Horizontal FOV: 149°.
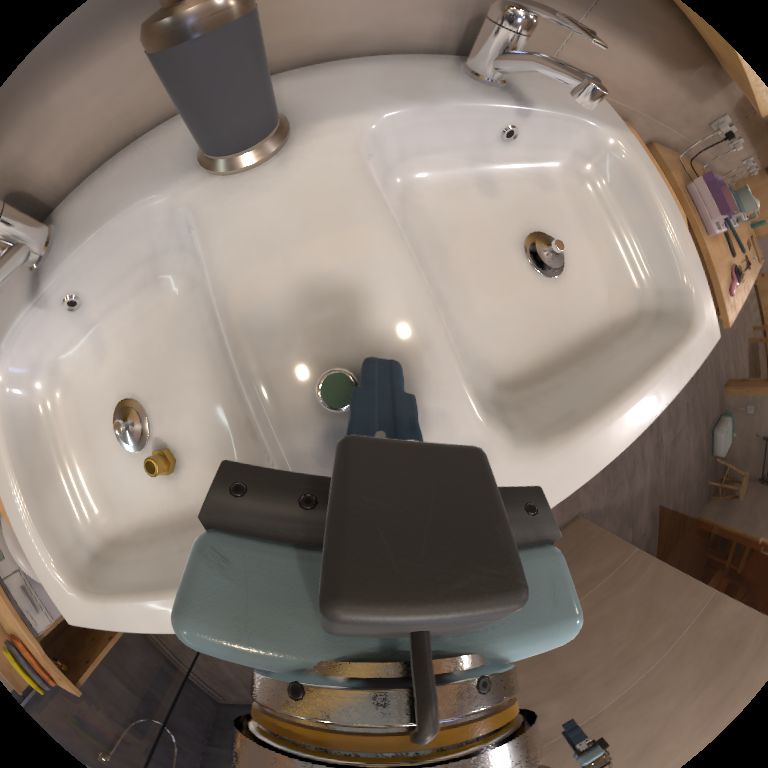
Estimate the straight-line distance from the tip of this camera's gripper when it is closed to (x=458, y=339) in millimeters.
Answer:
130

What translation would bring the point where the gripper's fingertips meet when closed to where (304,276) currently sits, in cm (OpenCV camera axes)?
(-4.5, -6.3, 0.5)

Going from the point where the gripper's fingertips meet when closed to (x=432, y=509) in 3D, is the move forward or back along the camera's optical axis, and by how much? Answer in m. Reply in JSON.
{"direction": "back", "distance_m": 0.114}

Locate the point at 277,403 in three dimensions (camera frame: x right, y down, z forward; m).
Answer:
(-0.062, 0.011, 0.163)

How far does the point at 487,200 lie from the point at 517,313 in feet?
0.46

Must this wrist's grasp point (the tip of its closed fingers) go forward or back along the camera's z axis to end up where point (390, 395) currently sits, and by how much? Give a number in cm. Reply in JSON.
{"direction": "back", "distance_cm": 3.4}

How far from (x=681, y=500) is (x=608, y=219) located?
278.7cm

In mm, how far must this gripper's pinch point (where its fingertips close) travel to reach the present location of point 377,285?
58

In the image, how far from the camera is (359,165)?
16.9 centimetres

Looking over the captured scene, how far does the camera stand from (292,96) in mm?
158

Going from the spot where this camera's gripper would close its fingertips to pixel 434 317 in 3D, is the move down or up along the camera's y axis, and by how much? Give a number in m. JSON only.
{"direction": "up", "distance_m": 0.039}

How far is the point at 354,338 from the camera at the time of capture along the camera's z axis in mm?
167

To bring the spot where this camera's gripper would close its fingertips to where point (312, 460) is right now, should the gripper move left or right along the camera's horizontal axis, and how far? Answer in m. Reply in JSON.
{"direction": "left", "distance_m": 0.039}

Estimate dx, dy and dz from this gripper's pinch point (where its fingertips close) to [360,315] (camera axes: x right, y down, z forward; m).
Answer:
(-0.011, -0.038, 0.009)

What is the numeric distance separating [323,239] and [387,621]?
0.608 feet

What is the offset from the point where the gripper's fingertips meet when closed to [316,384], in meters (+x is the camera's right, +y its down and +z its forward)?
(-0.036, 0.002, 0.007)

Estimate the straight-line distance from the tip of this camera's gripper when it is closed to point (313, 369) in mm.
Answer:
39

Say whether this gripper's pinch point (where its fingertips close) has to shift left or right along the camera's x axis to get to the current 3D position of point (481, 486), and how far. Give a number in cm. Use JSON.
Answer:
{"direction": "right", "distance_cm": 2.1}

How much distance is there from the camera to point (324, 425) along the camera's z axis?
0.543ft

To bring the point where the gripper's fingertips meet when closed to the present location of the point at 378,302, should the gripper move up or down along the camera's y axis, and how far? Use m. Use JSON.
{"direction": "up", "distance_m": 0.046}
